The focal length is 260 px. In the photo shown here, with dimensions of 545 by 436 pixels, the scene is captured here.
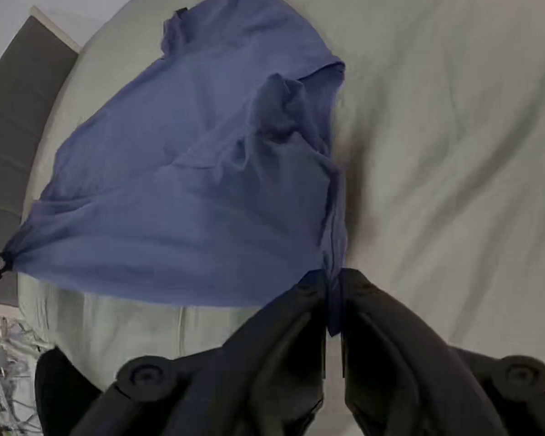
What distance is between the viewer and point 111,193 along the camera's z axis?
1.053ft

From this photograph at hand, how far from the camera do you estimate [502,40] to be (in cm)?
13.3

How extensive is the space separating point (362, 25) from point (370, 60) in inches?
2.18

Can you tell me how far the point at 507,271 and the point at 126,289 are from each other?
13.99 inches

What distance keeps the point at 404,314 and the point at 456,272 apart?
10.7 centimetres

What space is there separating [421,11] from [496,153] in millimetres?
180

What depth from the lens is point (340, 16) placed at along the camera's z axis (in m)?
0.22

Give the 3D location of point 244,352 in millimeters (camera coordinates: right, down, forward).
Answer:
(-9, 37, 66)

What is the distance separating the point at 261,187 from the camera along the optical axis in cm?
19.5

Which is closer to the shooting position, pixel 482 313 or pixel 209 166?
pixel 482 313

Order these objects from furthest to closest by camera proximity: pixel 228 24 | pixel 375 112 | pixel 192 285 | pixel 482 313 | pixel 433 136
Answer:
pixel 228 24 → pixel 192 285 → pixel 375 112 → pixel 433 136 → pixel 482 313

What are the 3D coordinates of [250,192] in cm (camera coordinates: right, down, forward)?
(-1.7, -1.9, 20.1)

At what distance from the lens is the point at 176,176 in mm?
257

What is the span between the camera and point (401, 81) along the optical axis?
17.9 cm

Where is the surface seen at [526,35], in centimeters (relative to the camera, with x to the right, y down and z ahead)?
(24.6, -17.3, 11.9)

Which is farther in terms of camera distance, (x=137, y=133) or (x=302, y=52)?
(x=137, y=133)

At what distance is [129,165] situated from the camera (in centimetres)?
31.5

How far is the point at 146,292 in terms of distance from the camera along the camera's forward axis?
0.824 feet

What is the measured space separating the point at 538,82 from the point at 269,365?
279 millimetres

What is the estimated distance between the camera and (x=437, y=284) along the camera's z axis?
0.484 ft

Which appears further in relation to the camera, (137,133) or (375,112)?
(137,133)

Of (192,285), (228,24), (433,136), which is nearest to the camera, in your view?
(433,136)

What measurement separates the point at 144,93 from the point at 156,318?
1.019 ft
